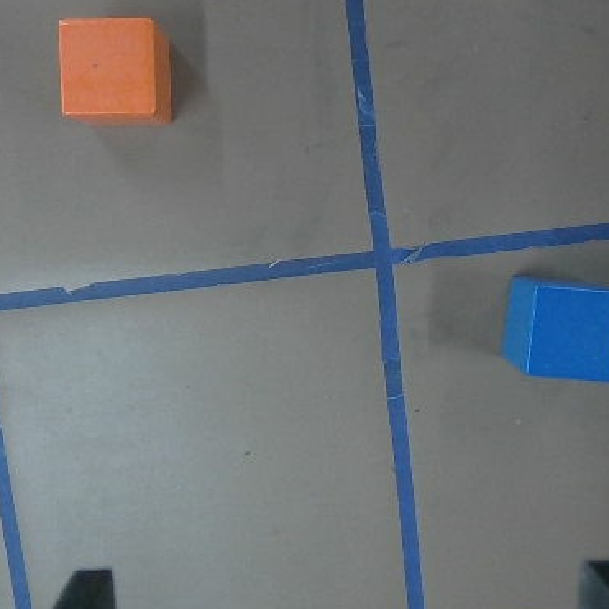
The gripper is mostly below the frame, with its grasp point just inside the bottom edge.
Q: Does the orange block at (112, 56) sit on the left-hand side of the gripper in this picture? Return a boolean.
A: True
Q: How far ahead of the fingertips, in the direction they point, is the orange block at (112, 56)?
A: Approximately 0.249m.
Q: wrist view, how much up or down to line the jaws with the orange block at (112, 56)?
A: 0.159m up.
